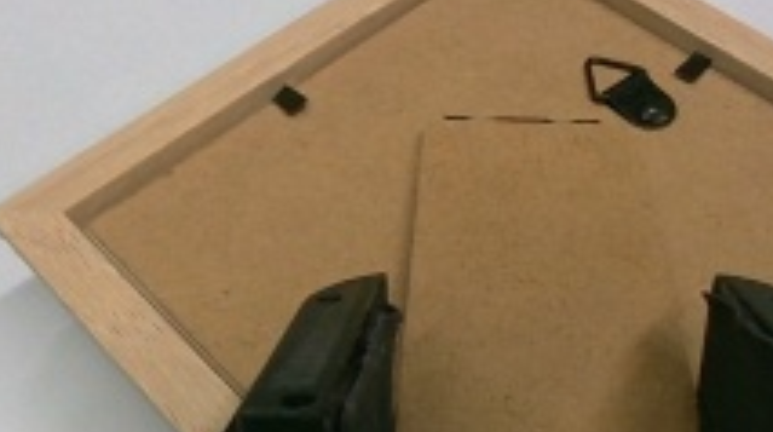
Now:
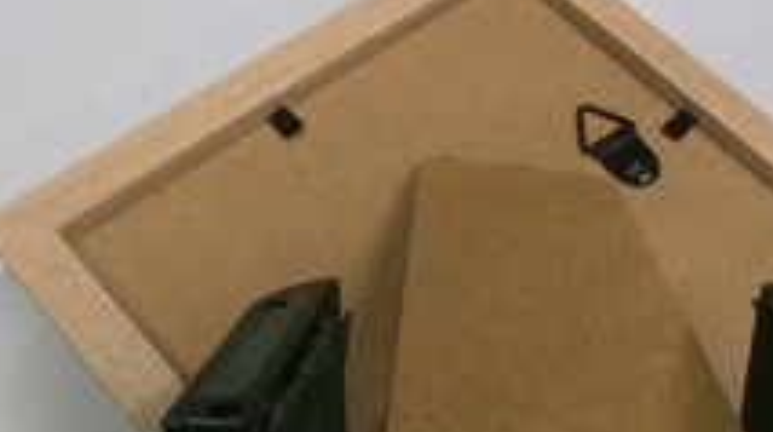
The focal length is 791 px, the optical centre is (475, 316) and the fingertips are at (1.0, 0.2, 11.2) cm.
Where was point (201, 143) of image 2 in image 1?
[206, 122]
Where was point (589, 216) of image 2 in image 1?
[602, 166]
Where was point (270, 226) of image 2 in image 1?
[277, 196]
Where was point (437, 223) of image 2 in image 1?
[444, 184]
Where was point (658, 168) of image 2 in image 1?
[674, 110]
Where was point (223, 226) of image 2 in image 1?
[230, 200]
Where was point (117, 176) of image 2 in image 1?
[124, 158]
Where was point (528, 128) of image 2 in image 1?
[535, 85]
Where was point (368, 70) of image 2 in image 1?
[369, 47]
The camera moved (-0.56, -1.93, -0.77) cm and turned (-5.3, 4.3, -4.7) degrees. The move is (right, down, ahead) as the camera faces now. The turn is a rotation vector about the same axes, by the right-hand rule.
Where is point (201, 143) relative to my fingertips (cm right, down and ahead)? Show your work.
In image 1: (206, 122)
Lens distortion: small
Corrected for the turn = (206, 122) rotated by (5.3, -4.3, 4.7) degrees = (150, 10)
Parallax in y = 10 - 143 = -133 px
Pixels from centre = 10 - 316 = -306 px
Depth = (focal length · move down - pixels from centre · move ahead) / parallax = (791 · (-1.93) - (-306) · (-0.77)) / (-133) = (-1526.63 - 235.62) / (-133) = -1762.25 / (-133) = 13.2 cm
Right of the camera = (x - centre x) · depth / focal length = (201 - 475) · 13.2 / 791 = -4.6 cm
Down from the camera = (y - centre y) · depth / focal length = (143 - 316) · 13.2 / 791 = -2.9 cm
From the fingertips = (right, down, depth) - fingertips = (-4.6, -2.9, 13.2) - (1.0, 0.2, 11.2) = (-5.6, -3.1, 2.0) cm
Between the fingers? no
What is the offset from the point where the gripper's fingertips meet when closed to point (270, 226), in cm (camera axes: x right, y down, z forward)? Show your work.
In image 1: (277, 196)
Lens distortion: small
Corrected for the turn = (277, 196) rotated by (5.3, -4.3, 4.7) degrees = (222, 97)
Parallax in y = 97 - 226 = -129 px
Pixels from centre = 97 - 316 = -219 px
Depth = (focal length · move down - pixels from centre · move ahead) / parallax = (791 · (-1.93) - (-219) · (-0.77)) / (-129) = (-1526.63 - 168.63) / (-129) = -1695.26 / (-129) = 13.1 cm
Right of the camera = (x - centre x) · depth / focal length = (270 - 475) · 13.1 / 791 = -3.4 cm
Down from the camera = (y - centre y) · depth / focal length = (226 - 316) · 13.1 / 791 = -1.5 cm
From the fingertips = (right, down, depth) - fingertips = (-3.4, -1.5, 13.1) - (1.0, 0.2, 11.2) = (-4.4, -1.7, 1.9) cm
Between the fingers? no
